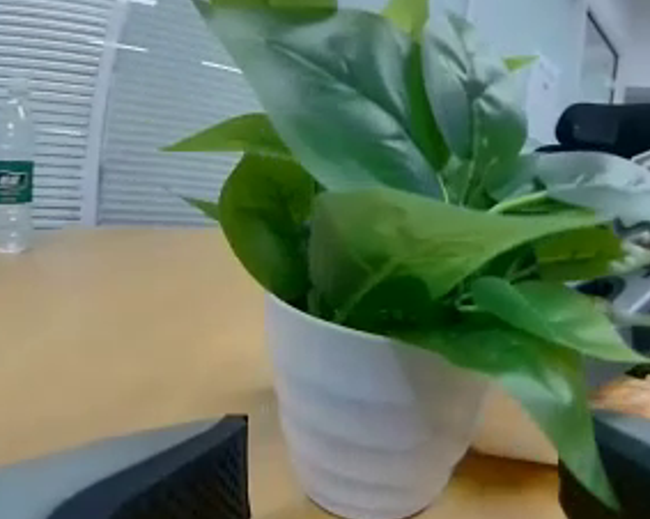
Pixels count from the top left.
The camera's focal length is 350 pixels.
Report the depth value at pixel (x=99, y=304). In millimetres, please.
322 millimetres
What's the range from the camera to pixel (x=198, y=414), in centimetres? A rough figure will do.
20 centimetres
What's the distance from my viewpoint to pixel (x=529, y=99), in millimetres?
1435 millimetres
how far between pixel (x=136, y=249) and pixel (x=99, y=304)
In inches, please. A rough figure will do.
9 inches
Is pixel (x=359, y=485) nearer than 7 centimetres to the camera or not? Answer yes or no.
no
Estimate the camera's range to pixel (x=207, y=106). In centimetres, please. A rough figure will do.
83 centimetres
